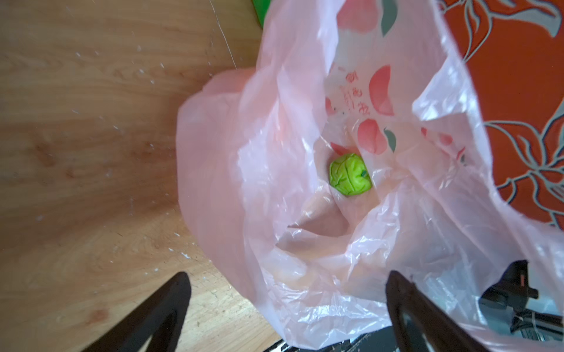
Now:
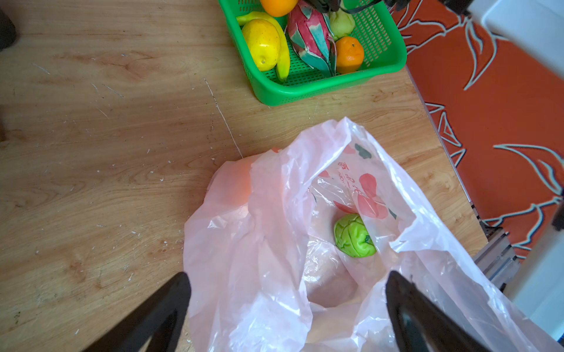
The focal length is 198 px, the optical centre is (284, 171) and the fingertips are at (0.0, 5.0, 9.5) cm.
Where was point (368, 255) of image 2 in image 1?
[362, 191]
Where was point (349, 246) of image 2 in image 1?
[345, 181]
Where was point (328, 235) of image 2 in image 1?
[323, 173]
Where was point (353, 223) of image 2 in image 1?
[350, 158]
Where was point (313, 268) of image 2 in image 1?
[306, 203]
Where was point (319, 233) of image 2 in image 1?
[314, 168]
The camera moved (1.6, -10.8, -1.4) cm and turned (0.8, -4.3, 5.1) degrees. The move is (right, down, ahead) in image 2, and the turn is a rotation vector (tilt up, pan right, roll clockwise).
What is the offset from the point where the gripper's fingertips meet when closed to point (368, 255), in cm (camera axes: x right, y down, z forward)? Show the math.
In image 1: (362, 191)
Lens distortion: small
Corrected for the turn = (362, 191) rotated by (-0.8, 4.3, -5.1) degrees = (381, 187)
Disparity in y = 187 - 255 = -68 px
Pixels from centre = 187 - 171 = 16 px
Depth = (focal length · move down - pixels from centre · move ahead) / disparity = (198 · (-10.8) - 16 · (-1.4)) / (-68) = (-2138.4 - (-22.4)) / (-68) = -2116 / (-68) = 31.1 cm
Right of the camera ≈ 13.3 cm
Down from the camera ≈ 12.6 cm
Offset = (right, down, depth) - fingertips = (13.3, 12.6, 31.1) - (0.0, 5.0, 9.5) = (13.3, 7.6, 21.6) cm
Is that point where the fingertips would close? no
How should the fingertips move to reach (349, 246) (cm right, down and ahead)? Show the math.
In image 1: (345, 181)
Lens distortion: small
Corrected for the turn = (345, 181) rotated by (-0.8, 4.3, -5.1) degrees = (363, 178)
Disparity in y = 178 - 246 = -68 px
Pixels from centre = 178 - 171 = 7 px
Depth = (focal length · move down - pixels from centre · move ahead) / disparity = (198 · (-10.8) - 7 · (-1.4)) / (-68) = (-2138.4 - (-9.8)) / (-68) = -2128.6 / (-68) = 31.3 cm
Right of the camera ≈ 10.4 cm
Down from the camera ≈ 11.3 cm
Offset = (right, down, depth) - fingertips = (10.4, 11.3, 31.3) - (0.0, 5.0, 9.5) = (10.4, 6.3, 21.8) cm
Is that point where the fingertips would close? no
